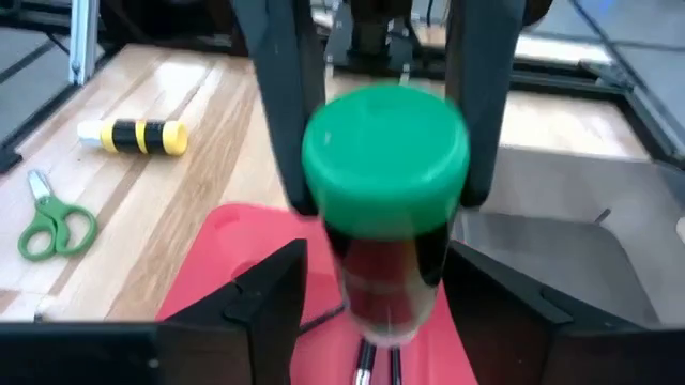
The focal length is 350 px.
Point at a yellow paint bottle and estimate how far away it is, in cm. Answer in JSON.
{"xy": [122, 135], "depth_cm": 35.1}
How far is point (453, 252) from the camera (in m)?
0.095
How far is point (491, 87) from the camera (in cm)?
7.0
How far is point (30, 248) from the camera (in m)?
0.294
